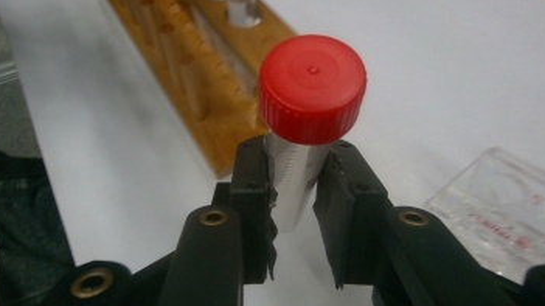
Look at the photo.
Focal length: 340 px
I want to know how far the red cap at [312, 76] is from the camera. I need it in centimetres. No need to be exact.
5
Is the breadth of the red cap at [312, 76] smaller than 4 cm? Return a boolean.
true
